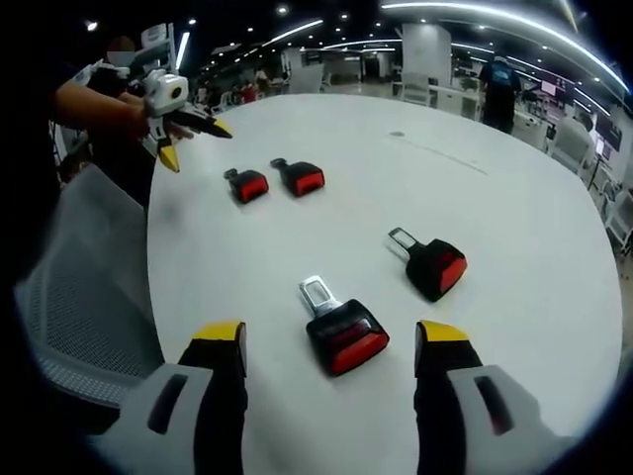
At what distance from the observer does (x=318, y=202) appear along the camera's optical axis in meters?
0.31

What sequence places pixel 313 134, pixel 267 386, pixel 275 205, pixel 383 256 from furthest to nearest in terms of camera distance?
pixel 313 134, pixel 275 205, pixel 383 256, pixel 267 386

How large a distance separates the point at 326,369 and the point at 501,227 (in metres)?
0.31

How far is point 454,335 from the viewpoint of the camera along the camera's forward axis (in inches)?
3.01

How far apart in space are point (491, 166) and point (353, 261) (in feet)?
1.55

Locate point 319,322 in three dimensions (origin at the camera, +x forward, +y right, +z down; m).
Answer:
(0.148, -0.002, 0.066)

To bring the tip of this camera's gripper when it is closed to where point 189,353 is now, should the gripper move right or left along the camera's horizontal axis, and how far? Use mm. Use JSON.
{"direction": "left", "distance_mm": 61}

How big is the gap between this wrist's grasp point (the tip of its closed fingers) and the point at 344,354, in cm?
2.4

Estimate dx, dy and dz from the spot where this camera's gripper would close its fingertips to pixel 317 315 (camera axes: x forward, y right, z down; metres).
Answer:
(0.051, -0.008, 0.010)

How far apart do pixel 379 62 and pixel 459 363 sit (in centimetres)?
563.6

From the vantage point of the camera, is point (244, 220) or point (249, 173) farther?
point (249, 173)

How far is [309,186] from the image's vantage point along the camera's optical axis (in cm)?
31.0

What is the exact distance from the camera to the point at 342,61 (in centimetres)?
402.1

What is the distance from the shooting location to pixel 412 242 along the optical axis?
22.8 centimetres

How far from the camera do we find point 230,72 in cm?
395.4

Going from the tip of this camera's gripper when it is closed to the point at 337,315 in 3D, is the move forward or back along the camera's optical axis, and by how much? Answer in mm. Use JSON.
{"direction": "forward", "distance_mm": 23}

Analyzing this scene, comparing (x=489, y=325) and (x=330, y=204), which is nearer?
(x=489, y=325)

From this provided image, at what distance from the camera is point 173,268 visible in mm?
234

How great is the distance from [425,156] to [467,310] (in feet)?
1.20

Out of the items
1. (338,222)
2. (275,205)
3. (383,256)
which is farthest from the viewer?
(275,205)

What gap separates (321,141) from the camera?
0.51 meters

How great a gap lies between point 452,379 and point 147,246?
42.1 cm

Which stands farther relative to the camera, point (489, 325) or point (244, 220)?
point (244, 220)

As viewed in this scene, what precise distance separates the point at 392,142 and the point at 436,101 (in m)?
2.64

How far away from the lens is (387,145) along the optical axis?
1.515ft

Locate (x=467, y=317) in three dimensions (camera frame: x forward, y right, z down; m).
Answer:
(0.154, 0.139, 0.080)

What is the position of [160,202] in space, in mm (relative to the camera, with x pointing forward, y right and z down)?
(386, -386, -75)
